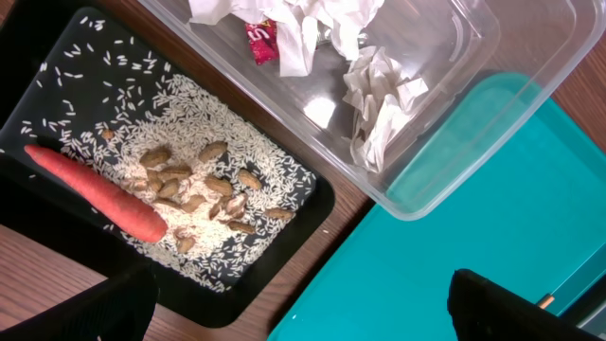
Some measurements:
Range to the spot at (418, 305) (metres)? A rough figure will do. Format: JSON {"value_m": 0.37}
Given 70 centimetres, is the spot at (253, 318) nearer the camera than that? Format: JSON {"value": true}
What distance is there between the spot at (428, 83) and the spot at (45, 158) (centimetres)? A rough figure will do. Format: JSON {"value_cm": 34}
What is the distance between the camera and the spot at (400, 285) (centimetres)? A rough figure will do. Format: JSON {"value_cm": 36}
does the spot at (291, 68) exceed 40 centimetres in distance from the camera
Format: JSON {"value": false}
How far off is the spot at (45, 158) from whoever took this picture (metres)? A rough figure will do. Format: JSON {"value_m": 0.26}
